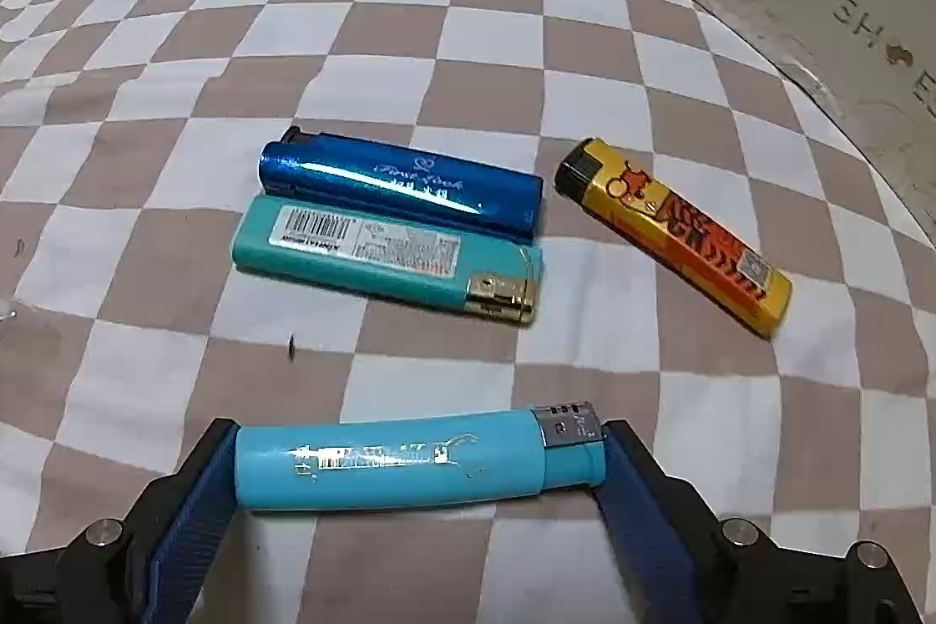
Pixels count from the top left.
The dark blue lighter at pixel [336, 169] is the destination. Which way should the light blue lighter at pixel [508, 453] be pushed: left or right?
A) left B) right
A
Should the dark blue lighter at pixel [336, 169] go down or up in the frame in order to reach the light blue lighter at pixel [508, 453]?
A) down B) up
A
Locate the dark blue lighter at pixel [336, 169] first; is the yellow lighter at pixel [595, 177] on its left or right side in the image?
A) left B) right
B
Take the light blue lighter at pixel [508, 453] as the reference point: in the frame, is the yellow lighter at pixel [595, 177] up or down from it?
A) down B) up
B
